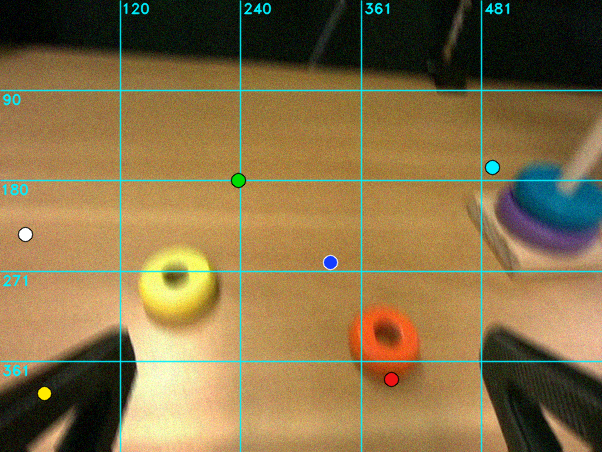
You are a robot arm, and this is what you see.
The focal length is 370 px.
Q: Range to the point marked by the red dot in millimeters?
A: 218 millimeters
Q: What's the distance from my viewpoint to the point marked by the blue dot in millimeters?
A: 283 millimeters
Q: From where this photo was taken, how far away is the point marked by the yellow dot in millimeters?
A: 62 millimeters
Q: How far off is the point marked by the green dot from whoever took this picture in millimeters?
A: 346 millimeters
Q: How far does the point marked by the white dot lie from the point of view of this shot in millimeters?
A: 273 millimeters
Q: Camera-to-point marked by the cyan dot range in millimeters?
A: 411 millimeters
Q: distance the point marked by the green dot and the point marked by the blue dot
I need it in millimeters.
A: 125 millimeters
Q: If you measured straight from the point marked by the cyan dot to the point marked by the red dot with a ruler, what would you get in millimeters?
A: 296 millimeters
